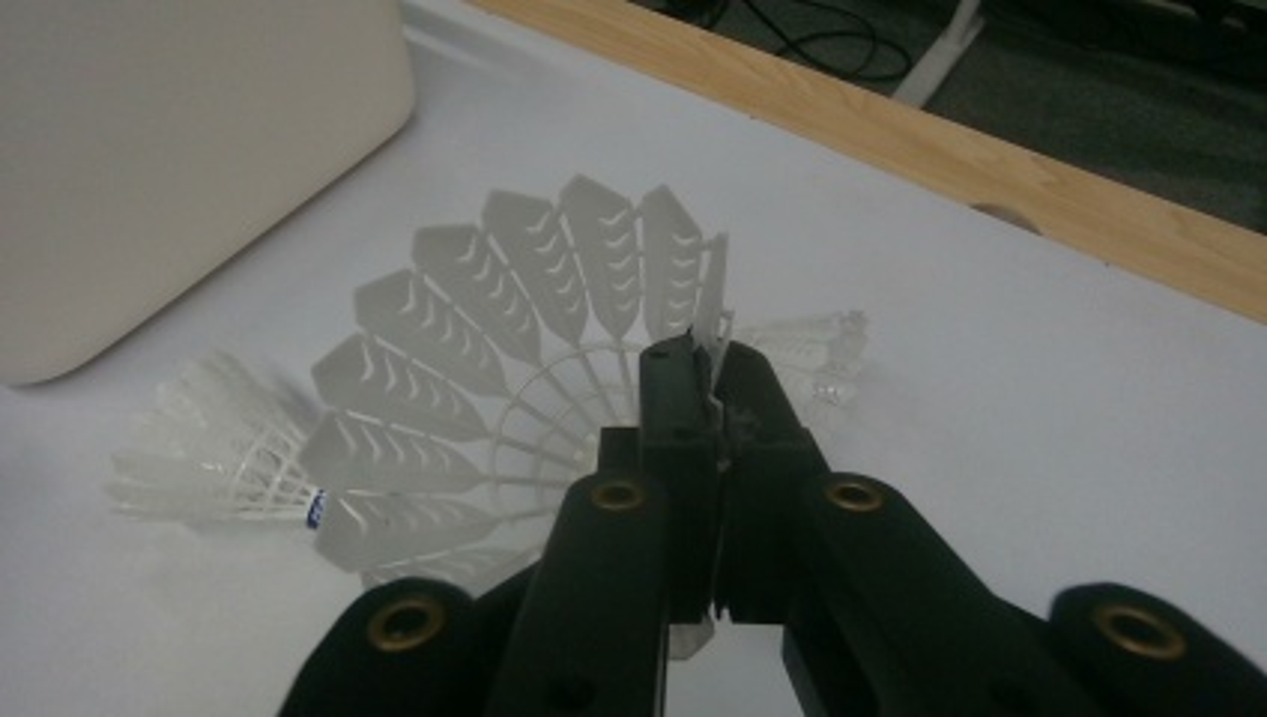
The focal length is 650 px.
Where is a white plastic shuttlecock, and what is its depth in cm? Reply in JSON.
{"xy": [207, 467], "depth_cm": 21.0}
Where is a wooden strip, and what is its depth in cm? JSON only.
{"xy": [1166, 243], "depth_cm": 36.2}
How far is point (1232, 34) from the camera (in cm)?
158.2
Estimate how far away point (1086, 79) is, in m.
1.479
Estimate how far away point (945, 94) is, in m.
1.434
